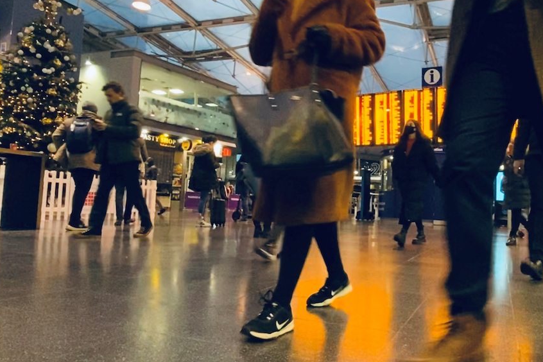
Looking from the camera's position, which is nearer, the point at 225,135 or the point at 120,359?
the point at 120,359

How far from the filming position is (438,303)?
2.59 metres

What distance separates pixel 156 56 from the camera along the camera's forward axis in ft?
69.4

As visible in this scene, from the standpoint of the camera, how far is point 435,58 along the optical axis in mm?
19815

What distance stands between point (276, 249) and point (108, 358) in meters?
2.82

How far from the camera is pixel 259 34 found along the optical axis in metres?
2.10

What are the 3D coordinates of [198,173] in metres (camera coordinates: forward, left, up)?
(8.33, 1.25, 0.13)

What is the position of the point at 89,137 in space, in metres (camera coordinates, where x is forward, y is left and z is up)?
(6.16, 2.30, 0.55)

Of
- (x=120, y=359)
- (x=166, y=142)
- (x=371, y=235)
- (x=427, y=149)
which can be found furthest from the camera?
(x=166, y=142)

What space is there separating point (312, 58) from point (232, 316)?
115cm

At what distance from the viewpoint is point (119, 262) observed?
3.70 meters

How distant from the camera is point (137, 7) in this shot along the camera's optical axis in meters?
14.3

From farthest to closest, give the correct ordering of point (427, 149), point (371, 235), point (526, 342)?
1. point (371, 235)
2. point (427, 149)
3. point (526, 342)

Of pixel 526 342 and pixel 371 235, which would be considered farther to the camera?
pixel 371 235

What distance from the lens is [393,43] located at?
59.8 ft

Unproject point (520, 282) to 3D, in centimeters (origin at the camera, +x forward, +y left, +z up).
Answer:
(350, -178, -72)

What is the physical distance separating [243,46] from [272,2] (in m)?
19.1

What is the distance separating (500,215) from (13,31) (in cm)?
1700

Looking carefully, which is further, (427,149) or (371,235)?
(371,235)

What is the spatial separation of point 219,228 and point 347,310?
5922 millimetres

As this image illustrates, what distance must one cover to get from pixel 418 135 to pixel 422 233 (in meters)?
1.57

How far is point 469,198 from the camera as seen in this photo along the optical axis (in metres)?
1.40

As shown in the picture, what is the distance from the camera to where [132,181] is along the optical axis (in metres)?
5.71
